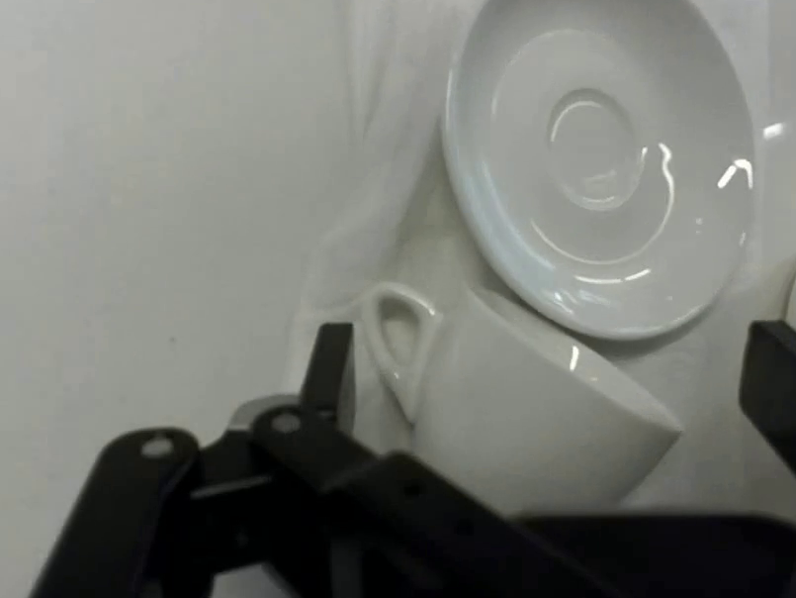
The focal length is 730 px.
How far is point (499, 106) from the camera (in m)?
0.207
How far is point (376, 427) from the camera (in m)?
0.191
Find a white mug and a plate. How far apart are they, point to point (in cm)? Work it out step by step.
White mug: at (541, 428), depth ≈ 17.2 cm
Plate: at (597, 133), depth ≈ 22.5 cm
Gap in the image plane ≈ 8.3 cm
Depth gap = 22.5 - 17.2 = 5.3 cm
Total distance = √(gap in the image plane² + depth gap²) = √(8.3² + 5.3²) = 9.8 cm
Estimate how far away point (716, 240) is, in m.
0.233
